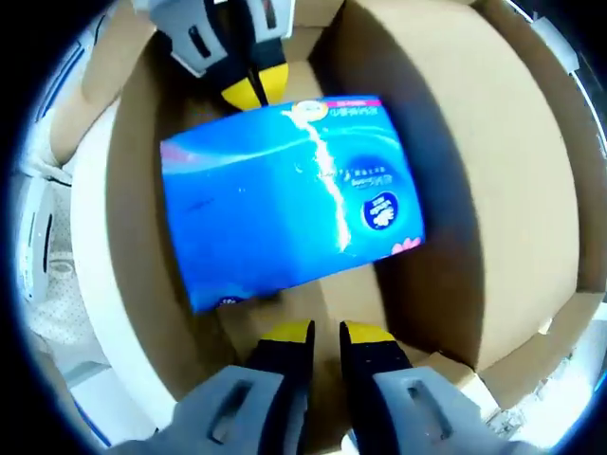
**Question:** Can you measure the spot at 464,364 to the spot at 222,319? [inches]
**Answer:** Straight-line distance, the spot at 464,364 to the spot at 222,319: 6.9 in.

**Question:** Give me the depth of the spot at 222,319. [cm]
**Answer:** Looking through the camera, the spot at 222,319 is about 12.9 cm away.

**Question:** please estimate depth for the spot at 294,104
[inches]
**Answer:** The estimated depth of the spot at 294,104 from the camera is 3.5 in.

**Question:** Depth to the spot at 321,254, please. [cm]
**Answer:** Relative to the camera, the spot at 321,254 sits at a depth of 9.0 cm.

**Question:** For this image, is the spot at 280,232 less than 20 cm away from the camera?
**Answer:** Yes

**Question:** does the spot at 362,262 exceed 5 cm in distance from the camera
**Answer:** Yes

